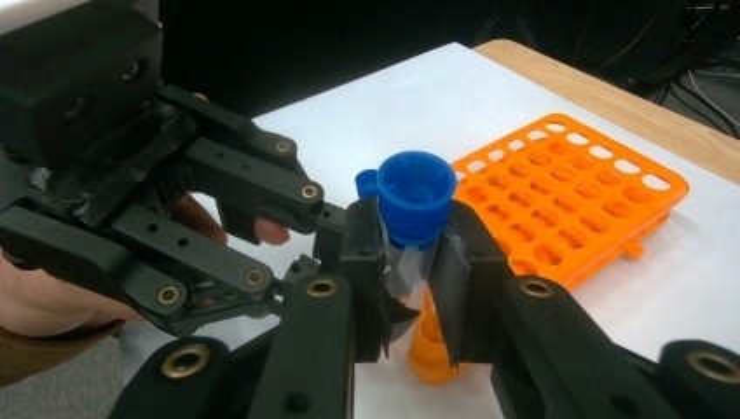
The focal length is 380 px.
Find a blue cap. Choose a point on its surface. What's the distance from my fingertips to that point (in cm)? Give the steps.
Where the fingertips would meet: pixel (399, 231), depth ≈ 11.2 cm
Blue cap: pixel (414, 182), depth ≈ 7.4 cm
Forward = object depth − fingertip depth = 7.4 − 11.2 = -3.8 cm
Right of the fingertips ≈ 0.0 cm
Down from the fingertips ≈ -1.2 cm
Distance = √(forward² + right² + down²) = √((-3.8)² + 0.0² + (-1.2)²) = 4.0 cm
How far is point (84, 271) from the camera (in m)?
0.103
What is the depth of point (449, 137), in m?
0.411
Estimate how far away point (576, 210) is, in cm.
26.4
